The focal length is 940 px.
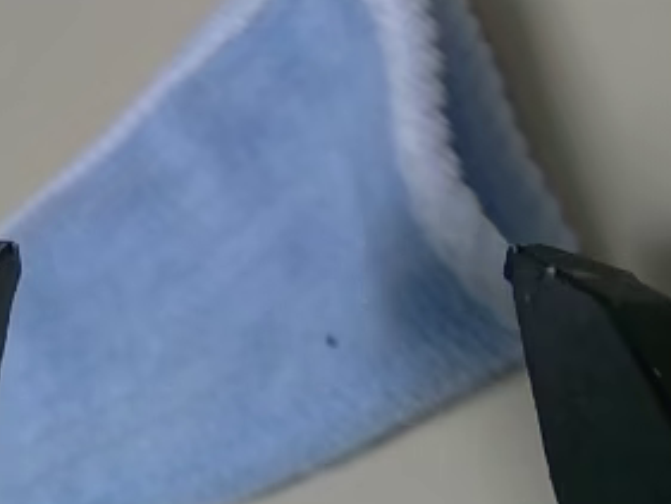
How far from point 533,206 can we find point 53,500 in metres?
0.152

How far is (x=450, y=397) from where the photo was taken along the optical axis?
0.168 metres

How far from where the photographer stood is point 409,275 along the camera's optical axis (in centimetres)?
17.2

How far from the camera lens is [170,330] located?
0.734 feet

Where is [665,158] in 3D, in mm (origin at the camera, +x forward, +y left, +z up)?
(151, -48, 14)

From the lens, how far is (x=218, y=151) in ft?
0.728

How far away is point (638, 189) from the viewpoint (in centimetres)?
15.3

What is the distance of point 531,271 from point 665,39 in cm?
5.5

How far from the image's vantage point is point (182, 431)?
0.212m

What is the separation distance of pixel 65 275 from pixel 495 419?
140mm

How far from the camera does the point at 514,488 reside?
6.15 inches

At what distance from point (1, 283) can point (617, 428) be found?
2.84 inches

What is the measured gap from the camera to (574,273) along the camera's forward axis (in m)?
0.116

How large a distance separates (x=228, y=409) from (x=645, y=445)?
0.122 metres

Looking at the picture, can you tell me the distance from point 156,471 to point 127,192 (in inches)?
2.82

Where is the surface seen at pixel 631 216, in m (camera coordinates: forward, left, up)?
(0.153, -0.044, 0.006)

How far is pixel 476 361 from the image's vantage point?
0.162m

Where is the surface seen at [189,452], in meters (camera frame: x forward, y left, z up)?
(0.209, 0.032, -0.044)
